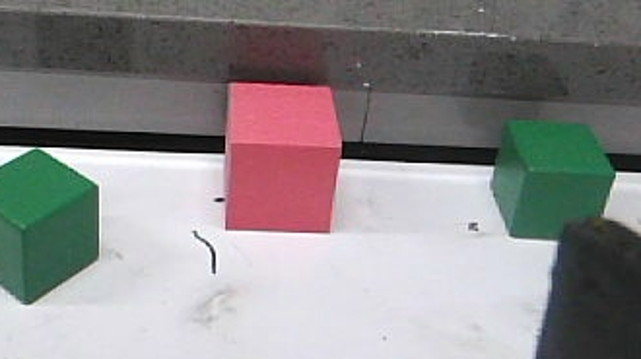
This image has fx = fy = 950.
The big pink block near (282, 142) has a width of 0.06 meters.
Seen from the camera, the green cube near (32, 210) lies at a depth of 0.46 meters.
